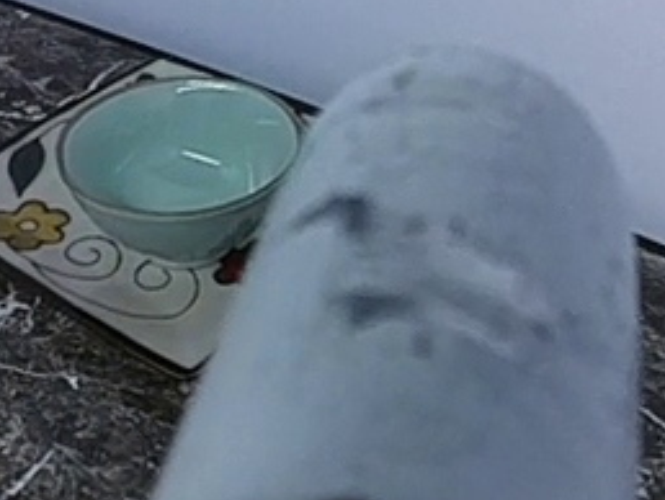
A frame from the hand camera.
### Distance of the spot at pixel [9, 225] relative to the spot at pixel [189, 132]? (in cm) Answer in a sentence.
The distance of the spot at pixel [189, 132] from the spot at pixel [9, 225] is about 11.0 centimetres.

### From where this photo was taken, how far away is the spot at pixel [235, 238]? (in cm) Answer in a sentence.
Measured from the camera, the spot at pixel [235, 238] is 41.9 centimetres away.

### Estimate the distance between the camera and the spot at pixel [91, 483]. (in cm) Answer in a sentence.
The depth of the spot at pixel [91, 483] is 35.4 centimetres.

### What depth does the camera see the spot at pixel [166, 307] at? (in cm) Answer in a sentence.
In this image, the depth of the spot at pixel [166, 307] is roughly 42.0 centimetres.

